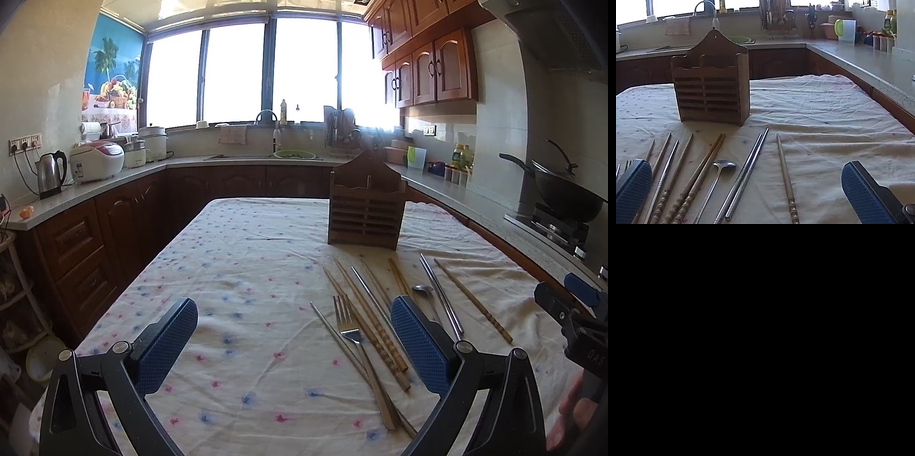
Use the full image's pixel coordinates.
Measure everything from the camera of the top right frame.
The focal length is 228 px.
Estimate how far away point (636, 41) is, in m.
2.068
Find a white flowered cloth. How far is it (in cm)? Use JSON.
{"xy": [815, 108], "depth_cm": 49.7}
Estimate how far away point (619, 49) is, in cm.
190.4
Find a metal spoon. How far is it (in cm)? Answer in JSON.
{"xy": [704, 205], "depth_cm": 23.5}
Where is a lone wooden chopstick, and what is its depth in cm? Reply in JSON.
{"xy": [790, 196], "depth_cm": 23.9}
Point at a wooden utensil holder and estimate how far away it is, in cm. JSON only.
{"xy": [712, 86], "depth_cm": 43.5}
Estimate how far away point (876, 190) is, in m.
0.073
